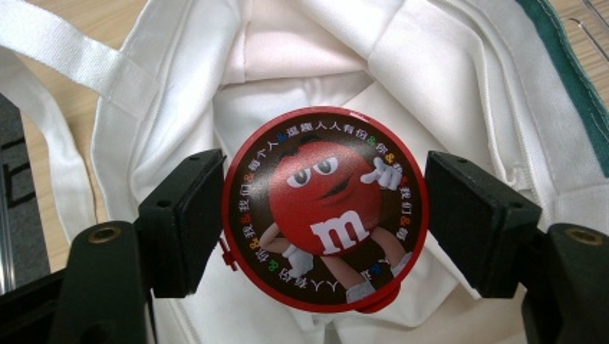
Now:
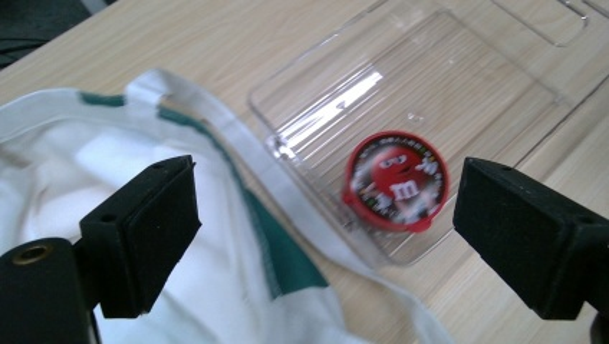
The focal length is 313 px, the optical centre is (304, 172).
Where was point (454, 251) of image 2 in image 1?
out of view
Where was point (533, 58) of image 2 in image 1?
out of view
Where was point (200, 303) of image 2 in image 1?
hidden
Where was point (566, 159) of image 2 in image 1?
out of view
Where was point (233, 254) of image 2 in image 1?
[460, 142]
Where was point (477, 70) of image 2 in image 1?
out of view
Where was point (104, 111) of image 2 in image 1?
out of view
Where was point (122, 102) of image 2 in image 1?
out of view
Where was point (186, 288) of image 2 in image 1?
hidden
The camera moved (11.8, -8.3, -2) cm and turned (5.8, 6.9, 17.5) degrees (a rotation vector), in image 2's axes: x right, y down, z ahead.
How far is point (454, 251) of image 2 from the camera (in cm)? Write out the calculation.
In image 1: out of view, so can't triangulate
Estimated depth ≈ 25.5 cm
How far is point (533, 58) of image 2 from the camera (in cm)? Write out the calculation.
In image 1: out of view, so can't triangulate
Estimated depth ≈ 31.5 cm
